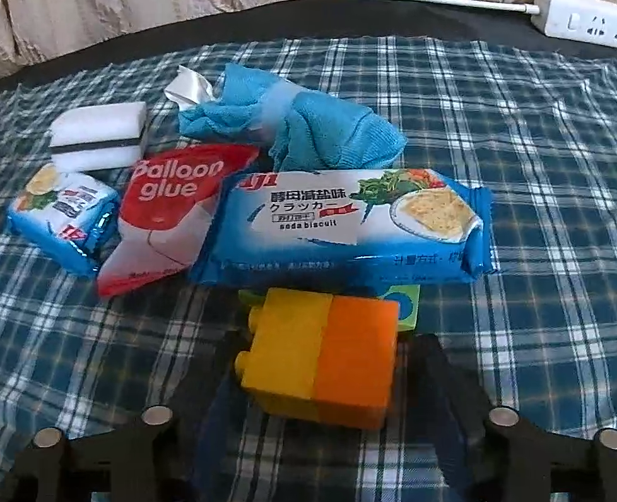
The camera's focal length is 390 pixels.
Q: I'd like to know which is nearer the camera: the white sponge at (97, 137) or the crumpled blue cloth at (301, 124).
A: crumpled blue cloth
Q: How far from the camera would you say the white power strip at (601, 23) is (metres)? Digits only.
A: 0.255
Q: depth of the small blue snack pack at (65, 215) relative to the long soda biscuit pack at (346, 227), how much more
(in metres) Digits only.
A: 0.045
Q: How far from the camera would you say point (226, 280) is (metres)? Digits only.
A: 0.107
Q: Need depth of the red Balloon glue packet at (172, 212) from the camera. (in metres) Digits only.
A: 0.150
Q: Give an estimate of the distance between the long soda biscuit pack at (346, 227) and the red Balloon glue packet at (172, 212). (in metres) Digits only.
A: 0.076
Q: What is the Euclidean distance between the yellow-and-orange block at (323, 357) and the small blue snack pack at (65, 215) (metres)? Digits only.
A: 0.141
